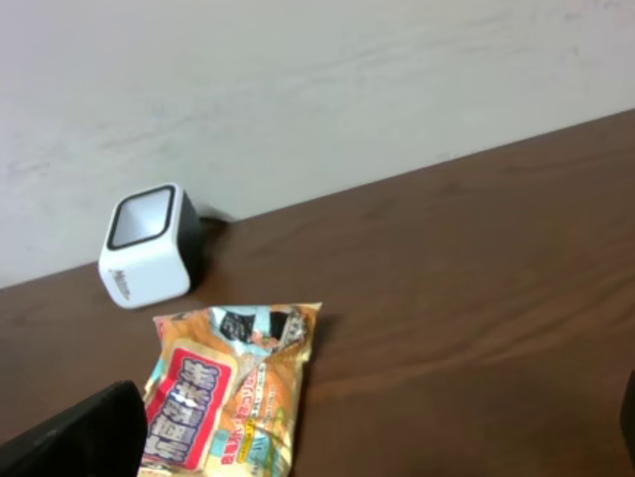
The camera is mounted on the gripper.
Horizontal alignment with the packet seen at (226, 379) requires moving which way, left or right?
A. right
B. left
B. left
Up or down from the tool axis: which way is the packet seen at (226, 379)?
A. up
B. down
B. down
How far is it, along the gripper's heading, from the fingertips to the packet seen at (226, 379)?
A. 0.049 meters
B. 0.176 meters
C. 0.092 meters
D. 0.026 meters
B. 0.176 meters
